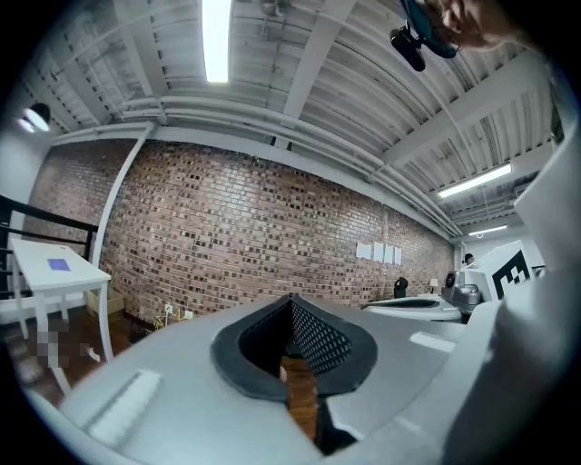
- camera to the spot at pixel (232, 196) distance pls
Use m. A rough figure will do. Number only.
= 1.5
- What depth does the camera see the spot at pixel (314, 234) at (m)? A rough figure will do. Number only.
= 1.7
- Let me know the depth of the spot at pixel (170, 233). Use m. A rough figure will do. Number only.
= 1.2
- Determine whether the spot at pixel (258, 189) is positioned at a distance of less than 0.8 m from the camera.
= no
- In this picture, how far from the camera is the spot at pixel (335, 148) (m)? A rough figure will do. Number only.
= 1.6
